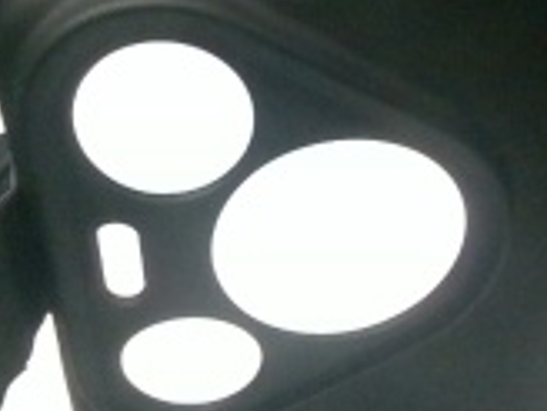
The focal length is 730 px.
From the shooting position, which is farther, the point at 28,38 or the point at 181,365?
the point at 181,365

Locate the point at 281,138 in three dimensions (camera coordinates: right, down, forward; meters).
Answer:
(0.001, -0.007, 0.073)

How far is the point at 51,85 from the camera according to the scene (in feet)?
0.23

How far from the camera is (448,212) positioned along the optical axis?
0.261 feet

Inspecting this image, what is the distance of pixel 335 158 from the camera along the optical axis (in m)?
0.07

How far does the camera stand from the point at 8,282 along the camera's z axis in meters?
0.08

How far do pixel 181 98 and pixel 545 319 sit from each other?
0.172 ft

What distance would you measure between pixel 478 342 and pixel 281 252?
29 millimetres

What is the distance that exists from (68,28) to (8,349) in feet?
0.12

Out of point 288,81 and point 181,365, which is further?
point 181,365

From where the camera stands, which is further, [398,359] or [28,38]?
[398,359]

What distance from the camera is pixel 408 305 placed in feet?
0.28

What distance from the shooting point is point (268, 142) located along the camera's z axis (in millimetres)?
73

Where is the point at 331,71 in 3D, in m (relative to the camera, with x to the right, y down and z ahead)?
(0.006, -0.013, 0.069)

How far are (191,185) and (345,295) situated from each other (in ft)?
0.07

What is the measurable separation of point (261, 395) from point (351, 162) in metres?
0.03

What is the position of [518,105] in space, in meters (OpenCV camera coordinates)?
(0.025, -0.010, 0.074)

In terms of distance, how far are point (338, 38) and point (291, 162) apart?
0.01m

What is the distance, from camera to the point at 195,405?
0.09m

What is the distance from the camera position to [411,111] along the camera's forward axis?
7.3 centimetres

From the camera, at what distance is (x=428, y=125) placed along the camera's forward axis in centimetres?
7.4
